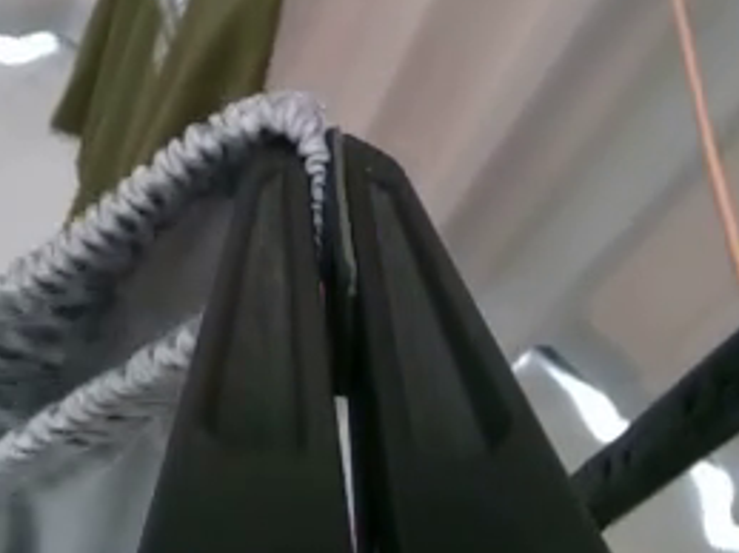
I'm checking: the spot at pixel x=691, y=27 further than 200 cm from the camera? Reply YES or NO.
NO
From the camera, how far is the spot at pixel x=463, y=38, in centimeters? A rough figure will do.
124 cm
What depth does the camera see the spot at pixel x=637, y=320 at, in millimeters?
1408 mm
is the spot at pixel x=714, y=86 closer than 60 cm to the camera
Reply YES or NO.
NO
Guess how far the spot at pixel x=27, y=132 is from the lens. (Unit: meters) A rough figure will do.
1.40 m
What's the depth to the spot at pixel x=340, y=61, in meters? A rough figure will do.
1.36 m
